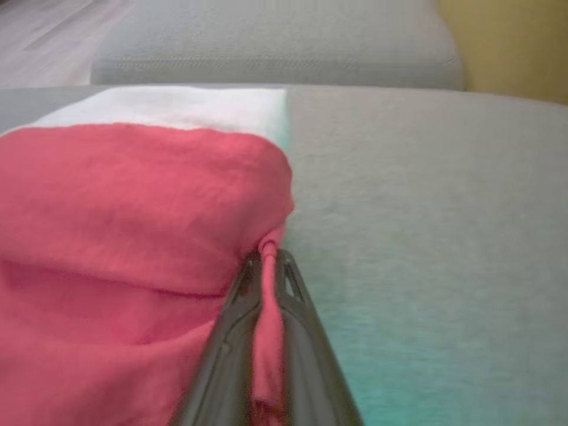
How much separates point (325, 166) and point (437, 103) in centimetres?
14.6

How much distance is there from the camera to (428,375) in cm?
11.3

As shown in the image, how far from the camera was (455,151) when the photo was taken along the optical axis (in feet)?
0.72

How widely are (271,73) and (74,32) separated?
1790mm

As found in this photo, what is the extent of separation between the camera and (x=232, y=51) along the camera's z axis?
1.359 ft

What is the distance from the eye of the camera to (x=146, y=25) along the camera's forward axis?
47.2cm

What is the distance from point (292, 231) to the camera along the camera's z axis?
158 millimetres

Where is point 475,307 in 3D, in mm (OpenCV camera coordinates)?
(88, 43, 135)

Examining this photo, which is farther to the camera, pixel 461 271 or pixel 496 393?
pixel 461 271

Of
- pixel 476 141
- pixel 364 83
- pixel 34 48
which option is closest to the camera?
pixel 476 141

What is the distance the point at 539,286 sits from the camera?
14.5 cm

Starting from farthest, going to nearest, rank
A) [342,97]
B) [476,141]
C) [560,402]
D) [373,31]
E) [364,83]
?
[373,31], [364,83], [342,97], [476,141], [560,402]

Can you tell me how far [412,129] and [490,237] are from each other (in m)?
0.11

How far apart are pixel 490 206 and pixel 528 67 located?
29.1 cm

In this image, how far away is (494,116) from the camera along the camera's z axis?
261 mm

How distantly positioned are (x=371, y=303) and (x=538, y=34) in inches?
15.67

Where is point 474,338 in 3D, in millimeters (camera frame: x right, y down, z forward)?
(82, 54, 125)

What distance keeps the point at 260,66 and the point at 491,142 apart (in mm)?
292

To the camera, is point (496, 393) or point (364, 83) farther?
point (364, 83)

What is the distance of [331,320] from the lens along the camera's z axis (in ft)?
0.41

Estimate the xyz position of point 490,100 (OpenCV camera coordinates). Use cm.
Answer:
(18.8, -10.2, 28.1)

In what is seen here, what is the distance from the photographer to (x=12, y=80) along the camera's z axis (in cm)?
116.3
